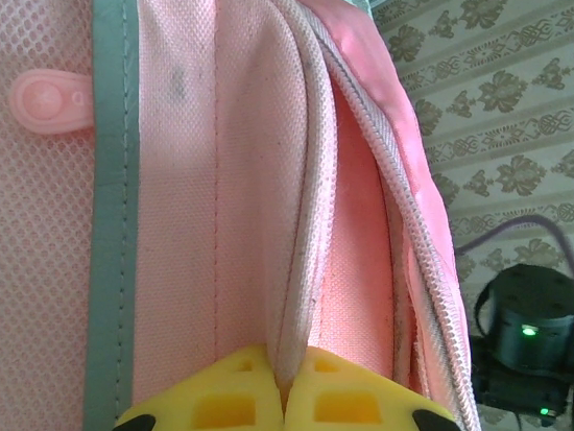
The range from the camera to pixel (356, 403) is 2.8 in.
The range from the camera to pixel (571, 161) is 24.7 in.
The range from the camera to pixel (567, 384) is 12.0 in.
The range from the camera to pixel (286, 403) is 2.7 in.
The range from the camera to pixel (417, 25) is 29.3 in.
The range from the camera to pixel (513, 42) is 25.7 in.
